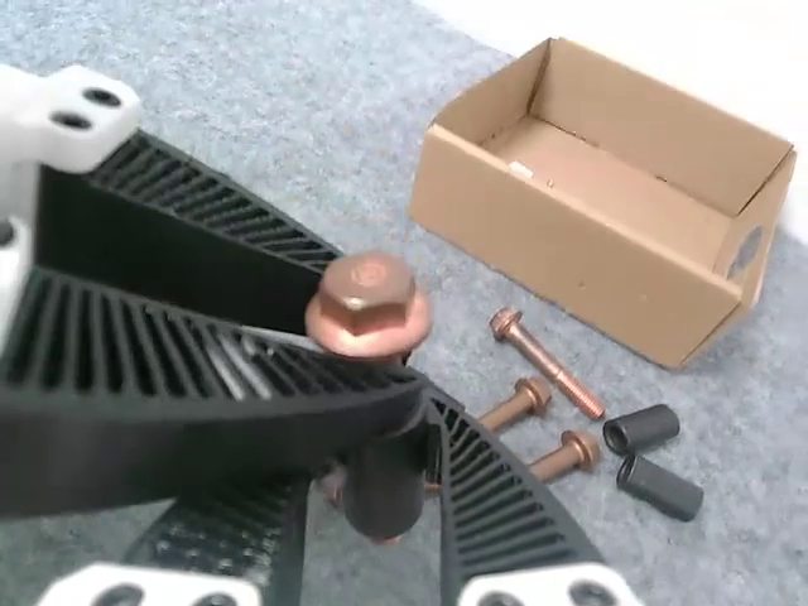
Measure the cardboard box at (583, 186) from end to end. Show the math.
Physical size ≈ 19.8 cm
Edge pixels: (436, 118), (764, 271)
Size in pixels = sqrt((764 - 436)^2 + (271 - 118)^2) = 362 px
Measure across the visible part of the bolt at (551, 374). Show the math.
Physical size ≈ 7.3 cm
Edge pixels: (496, 312), (591, 418)
Size in pixels = sqrt((591 - 496)^2 + (418 - 312)^2) = 142 px
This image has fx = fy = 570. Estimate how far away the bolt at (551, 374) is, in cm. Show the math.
Distance = focal length * physical size / size in pixels = 570 * 7.3 / 142 = 29.3 cm
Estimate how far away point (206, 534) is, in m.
0.084
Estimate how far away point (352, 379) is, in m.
0.097
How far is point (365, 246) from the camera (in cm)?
34.3
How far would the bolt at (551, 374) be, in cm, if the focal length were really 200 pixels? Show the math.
Distance = focal length * physical size / size in pixels = 200 * 7.3 / 142 = 10.3 cm
